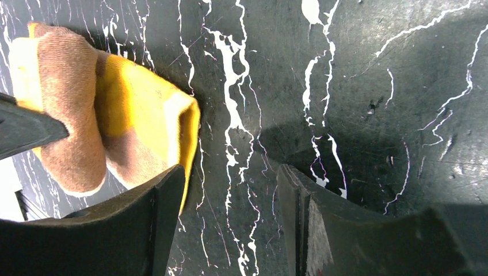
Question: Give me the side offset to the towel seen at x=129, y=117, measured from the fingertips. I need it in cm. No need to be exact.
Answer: left: 9 cm

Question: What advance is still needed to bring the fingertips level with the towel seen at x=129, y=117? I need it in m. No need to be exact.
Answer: approximately 0.07 m

